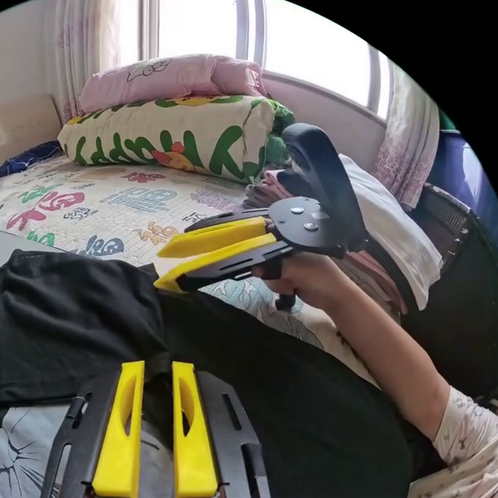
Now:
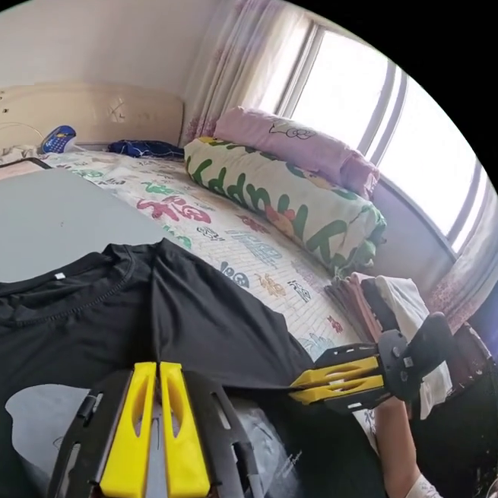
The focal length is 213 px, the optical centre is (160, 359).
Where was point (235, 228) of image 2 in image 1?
[114, 191]
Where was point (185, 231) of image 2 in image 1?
[50, 226]
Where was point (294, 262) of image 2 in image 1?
[196, 193]
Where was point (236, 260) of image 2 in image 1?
[110, 226]
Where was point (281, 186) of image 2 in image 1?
[157, 125]
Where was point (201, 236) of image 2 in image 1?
[67, 222]
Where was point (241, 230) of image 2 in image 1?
[122, 190]
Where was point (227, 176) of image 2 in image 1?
[103, 143]
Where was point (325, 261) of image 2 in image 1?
[238, 176]
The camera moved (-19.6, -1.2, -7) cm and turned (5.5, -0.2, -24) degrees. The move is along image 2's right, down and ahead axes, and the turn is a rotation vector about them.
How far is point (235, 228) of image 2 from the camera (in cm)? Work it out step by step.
Match in image 1: (114, 191)
Lens distortion: too large to triangulate
Depth by eye ~ 66.8 cm
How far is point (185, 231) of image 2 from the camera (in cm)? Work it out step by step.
Match in image 1: (50, 226)
Lens distortion: too large to triangulate
Depth by eye ~ 53.8 cm
